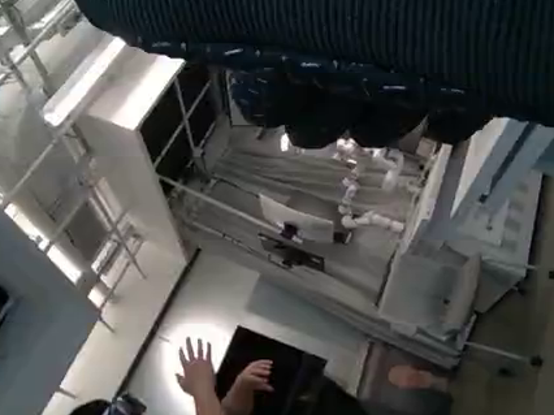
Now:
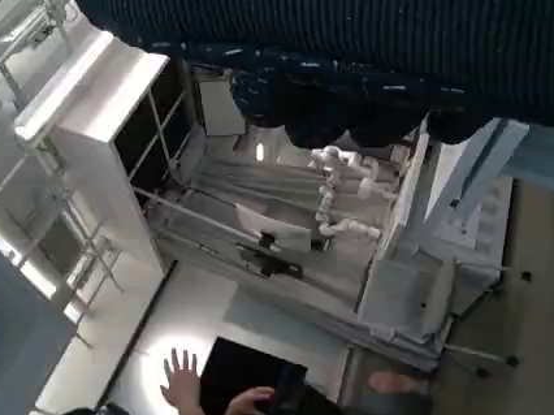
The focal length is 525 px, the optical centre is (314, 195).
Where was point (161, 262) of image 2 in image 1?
[184, 250]
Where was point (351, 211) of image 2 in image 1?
[375, 204]
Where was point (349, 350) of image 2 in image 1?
[369, 344]
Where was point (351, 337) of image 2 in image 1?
[372, 331]
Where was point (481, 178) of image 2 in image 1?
[512, 173]
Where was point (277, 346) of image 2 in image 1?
[297, 337]
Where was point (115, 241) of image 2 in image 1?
[139, 228]
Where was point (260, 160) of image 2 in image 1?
[285, 151]
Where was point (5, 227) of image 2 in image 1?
[33, 211]
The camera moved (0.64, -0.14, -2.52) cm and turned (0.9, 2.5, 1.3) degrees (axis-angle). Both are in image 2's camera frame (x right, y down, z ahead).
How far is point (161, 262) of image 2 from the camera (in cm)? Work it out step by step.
Same point in image 1: (184, 250)
Lens distortion: small
Without the rotation = (184, 250) rotated by (-0.9, -2.5, -1.3) degrees = (161, 262)
Shift in x = 161 - 161 = 0 px, too small to triangulate
Depth by eye ≈ 454.9 cm
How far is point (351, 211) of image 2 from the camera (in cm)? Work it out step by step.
Same point in image 1: (375, 204)
Lens distortion: small
Without the rotation = (375, 204) rotated by (-0.9, -2.5, -1.3) degrees = (352, 211)
Shift in x = 352 - 351 = 1 px, too small to triangulate
Depth by eye ≈ 450.6 cm
